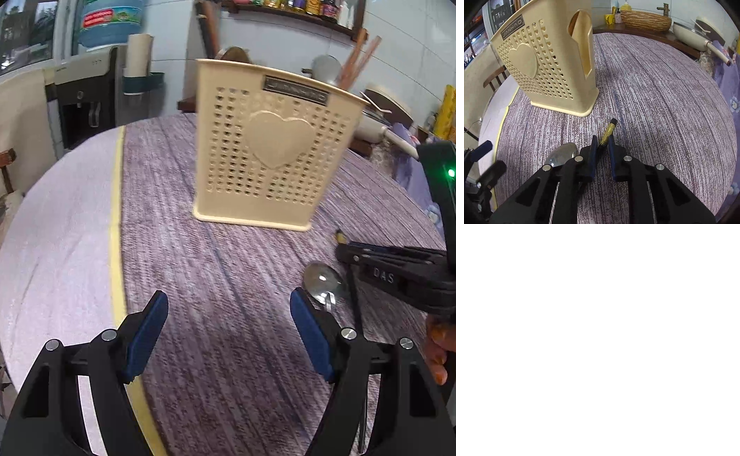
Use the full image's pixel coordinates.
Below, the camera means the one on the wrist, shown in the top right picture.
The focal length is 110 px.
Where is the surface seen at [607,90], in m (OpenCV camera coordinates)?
(0.010, -0.036, 0.182)

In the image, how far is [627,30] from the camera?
19.76 inches

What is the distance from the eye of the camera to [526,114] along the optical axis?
0.17 meters

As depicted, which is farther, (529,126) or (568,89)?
(529,126)

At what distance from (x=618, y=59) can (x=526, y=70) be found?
220mm

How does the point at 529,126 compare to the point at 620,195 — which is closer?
the point at 620,195

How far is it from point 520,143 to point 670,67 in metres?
0.37

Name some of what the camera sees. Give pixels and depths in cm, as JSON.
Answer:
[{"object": "metal spoon", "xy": [562, 157], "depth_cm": 11.3}, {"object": "chopstick", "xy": [610, 129], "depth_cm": 13.2}]

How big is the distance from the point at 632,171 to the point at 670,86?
189 millimetres

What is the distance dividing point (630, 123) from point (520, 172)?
18.0cm

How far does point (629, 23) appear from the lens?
1.671 ft

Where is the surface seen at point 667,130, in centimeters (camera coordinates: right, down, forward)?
(9.2, 2.7, 12.8)

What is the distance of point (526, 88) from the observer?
0.467 feet

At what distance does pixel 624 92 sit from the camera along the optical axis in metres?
0.18

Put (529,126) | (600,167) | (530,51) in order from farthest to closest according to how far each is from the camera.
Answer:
(529,126)
(600,167)
(530,51)

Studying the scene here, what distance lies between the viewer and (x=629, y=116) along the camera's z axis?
0.15 meters

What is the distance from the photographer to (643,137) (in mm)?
127

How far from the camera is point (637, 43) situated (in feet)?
1.07
